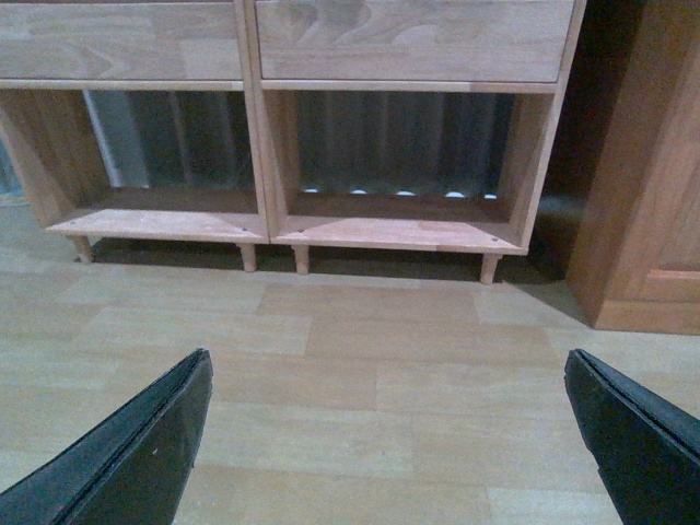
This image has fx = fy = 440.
Check which of the point at x=230, y=439 and the point at x=199, y=312 is farther from the camera.
The point at x=199, y=312
Check which of the point at x=165, y=458 and the darker wooden cabinet at x=656, y=197 is farther from the camera.
The darker wooden cabinet at x=656, y=197
Check which of the point at x=286, y=196 and the point at x=609, y=160 is farther from the camera.
The point at x=286, y=196
Distance of the point at x=230, y=439 relative to the darker wooden cabinet at x=656, y=197? (in millimetres) Roughly is fine. Don't use digits.
Eight hundred forty-one millimetres
